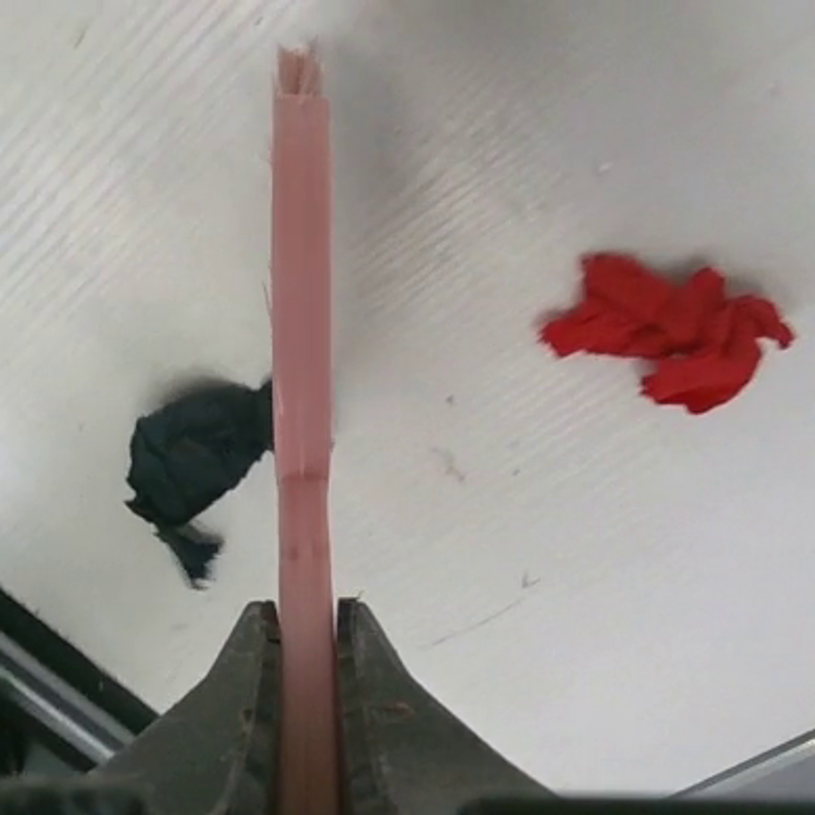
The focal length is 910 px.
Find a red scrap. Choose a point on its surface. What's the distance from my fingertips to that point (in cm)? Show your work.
Where the fingertips would meet: at (307, 611), depth ≈ 14.9 cm
Red scrap: at (698, 329), depth ≈ 26.8 cm
Forward = object depth − fingertip depth = 26.8 − 14.9 = 11.9 cm
Right of the fingertips ≈ 11.6 cm
Down from the fingertips ≈ -6.9 cm
Straight-line distance = √(forward² + right² + down²) = √(11.9² + 11.6² + (-6.9)²) = 18.0 cm
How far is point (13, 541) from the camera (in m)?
0.341
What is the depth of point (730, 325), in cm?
26.7
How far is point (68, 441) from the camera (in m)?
0.318
